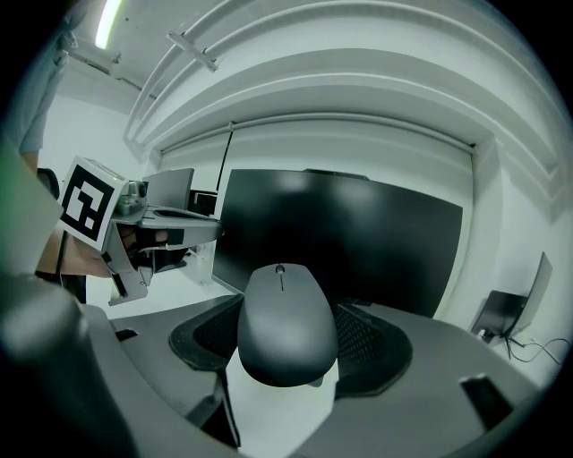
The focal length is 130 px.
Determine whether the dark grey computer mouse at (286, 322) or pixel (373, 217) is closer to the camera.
The dark grey computer mouse at (286, 322).
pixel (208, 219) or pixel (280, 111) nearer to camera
Pixel (208, 219).
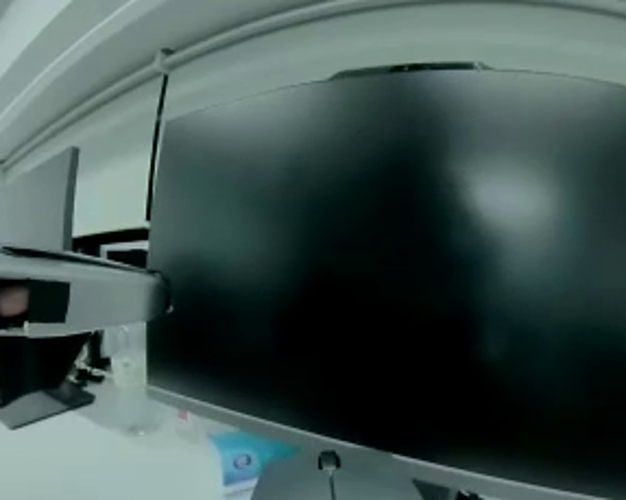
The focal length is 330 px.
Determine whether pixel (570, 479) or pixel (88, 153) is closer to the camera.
Pixel (570, 479).
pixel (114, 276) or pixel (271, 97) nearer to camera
Pixel (114, 276).
